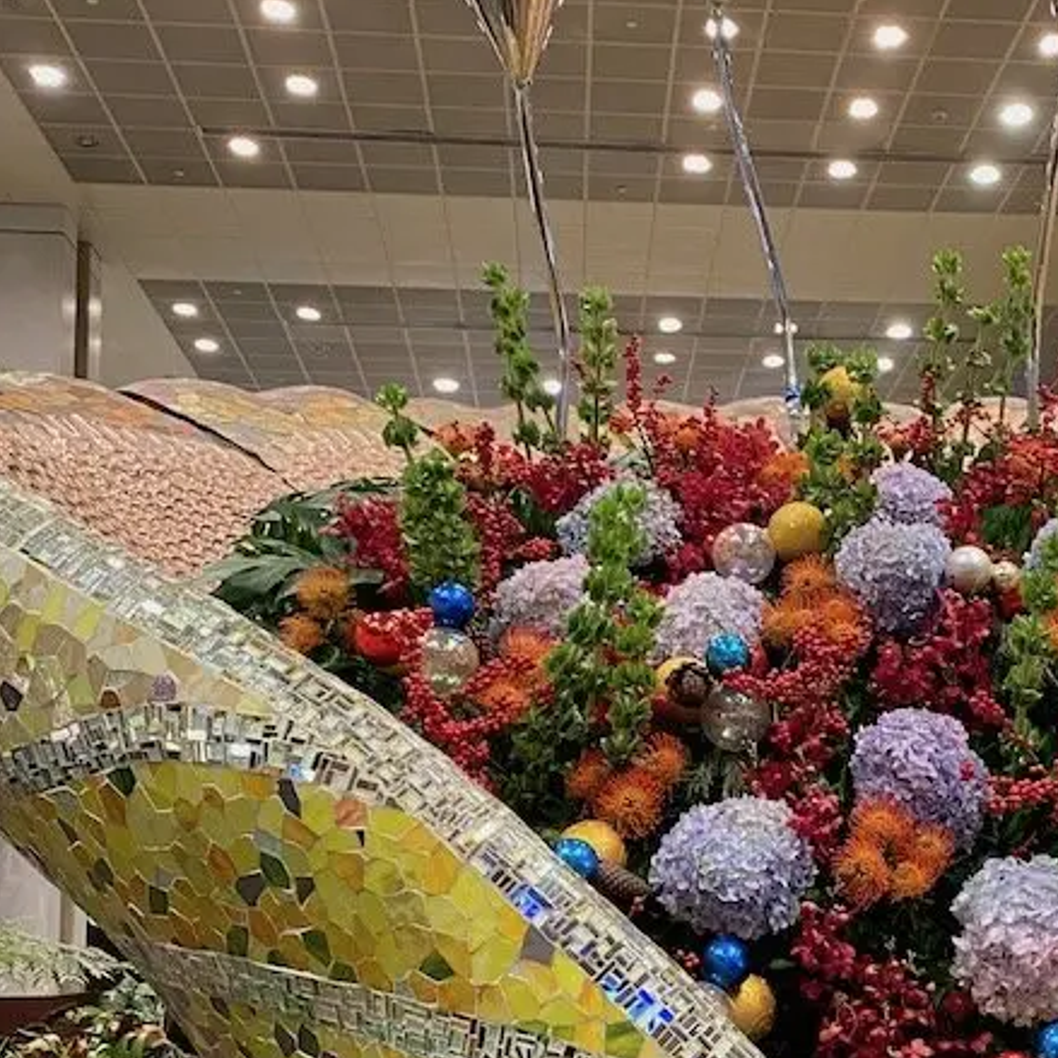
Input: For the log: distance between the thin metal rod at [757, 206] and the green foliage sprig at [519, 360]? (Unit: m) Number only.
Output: 1.11
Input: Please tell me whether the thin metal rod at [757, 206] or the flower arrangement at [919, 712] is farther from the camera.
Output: thin metal rod
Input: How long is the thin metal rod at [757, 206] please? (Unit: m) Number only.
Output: 0.70
